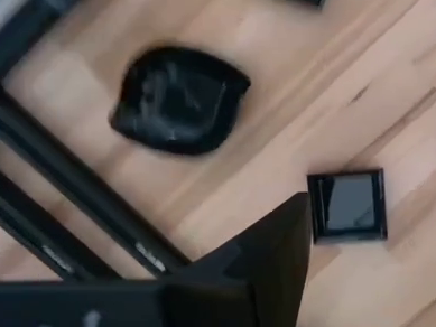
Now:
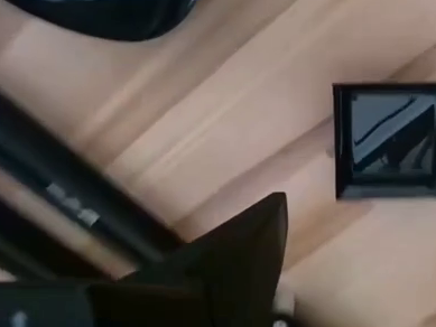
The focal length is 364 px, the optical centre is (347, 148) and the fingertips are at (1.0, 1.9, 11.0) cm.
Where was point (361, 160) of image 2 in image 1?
[328, 220]
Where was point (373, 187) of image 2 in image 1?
[339, 237]
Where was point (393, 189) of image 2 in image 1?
[352, 237]
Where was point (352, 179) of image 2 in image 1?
[323, 232]
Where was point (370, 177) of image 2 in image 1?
[336, 230]
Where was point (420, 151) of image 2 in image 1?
[366, 212]
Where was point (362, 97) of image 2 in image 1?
[326, 181]
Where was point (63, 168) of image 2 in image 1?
[143, 232]
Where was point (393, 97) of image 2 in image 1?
[345, 180]
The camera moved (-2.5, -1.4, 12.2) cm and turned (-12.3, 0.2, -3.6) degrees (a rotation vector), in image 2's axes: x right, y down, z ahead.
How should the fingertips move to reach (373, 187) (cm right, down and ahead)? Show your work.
Same point in image 1: (339, 237)
Lens distortion: small
Without the rotation = (339, 237) rotated by (12.3, -0.2, 3.6) degrees = (335, 157)
Shift in x = 335 - 373 = -38 px
Pixels from centre = 335 - 347 = -12 px
Depth = (focal length · move right - pixels from centre · move ahead) / shift = (364 · (-2.5) - (-12) · 12.2) / (-38) = (-910 - (-146.4)) / (-38) = -763.6 / (-38) = 20.1 cm
Right of the camera = (x - centre x) · depth / focal length = (373 - 347) · 20.1 / 364 = 1.4 cm
Down from the camera = (y - centre y) · depth / focal length = (187 - 148) · 20.1 / 364 = 2.2 cm
Offset = (right, down, depth) - fingertips = (1.4, 2.2, 20.1) - (1.0, 1.9, 11.0) = (0.4, 0.3, 9.1) cm
Between the fingers? no
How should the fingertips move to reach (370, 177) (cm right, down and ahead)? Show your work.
Same point in image 1: (336, 230)
Lens distortion: small
Without the rotation = (336, 230) rotated by (12.3, -0.2, 3.6) degrees = (332, 150)
Shift in x = 332 - 370 = -38 px
Pixels from centre = 332 - 347 = -15 px
Depth = (focal length · move right - pixels from centre · move ahead) / shift = (364 · (-2.5) - (-15) · 12.2) / (-38) = (-910 - (-183)) / (-38) = -727 / (-38) = 19.1 cm
Right of the camera = (x - centre x) · depth / focal length = (370 - 347) · 19.1 / 364 = 1.2 cm
Down from the camera = (y - centre y) · depth / focal length = (177 - 148) · 19.1 / 364 = 1.5 cm
Offset = (right, down, depth) - fingertips = (1.2, 1.5, 19.1) - (1.0, 1.9, 11.0) = (0.2, -0.4, 8.1) cm
Between the fingers? no
